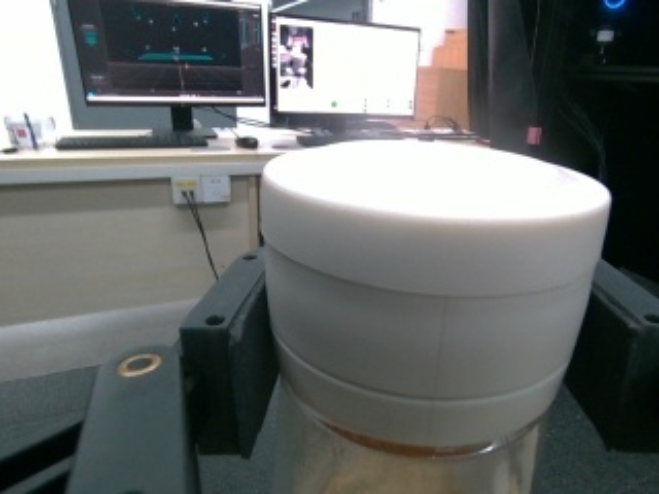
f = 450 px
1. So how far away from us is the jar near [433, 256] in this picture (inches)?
It's roughly 2.2 inches from the lens.
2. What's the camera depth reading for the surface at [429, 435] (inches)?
Its depth is about 2.6 inches.
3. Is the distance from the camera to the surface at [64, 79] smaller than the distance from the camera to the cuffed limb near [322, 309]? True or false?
I don't see any cuffed limb in this image.
